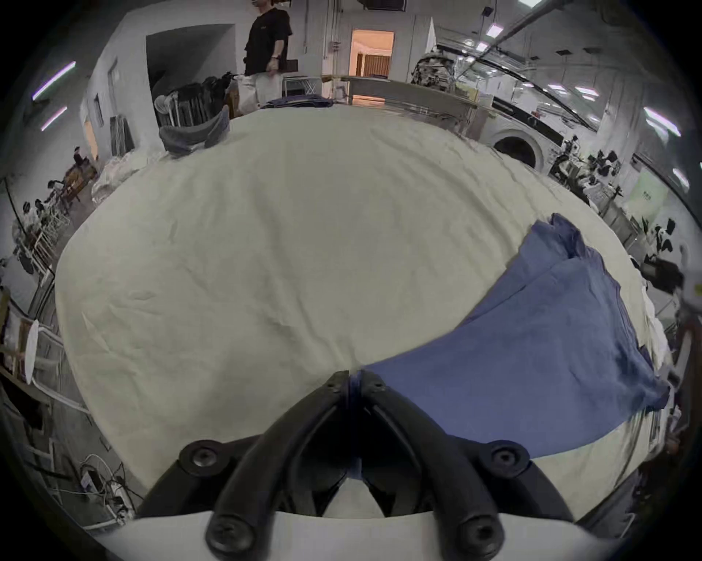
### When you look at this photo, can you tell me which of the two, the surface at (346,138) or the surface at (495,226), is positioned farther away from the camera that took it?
the surface at (346,138)

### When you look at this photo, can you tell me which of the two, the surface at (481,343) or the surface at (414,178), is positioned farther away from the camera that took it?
the surface at (414,178)

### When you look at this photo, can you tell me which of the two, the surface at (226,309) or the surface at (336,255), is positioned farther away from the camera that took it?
the surface at (336,255)

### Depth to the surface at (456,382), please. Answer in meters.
0.136 metres

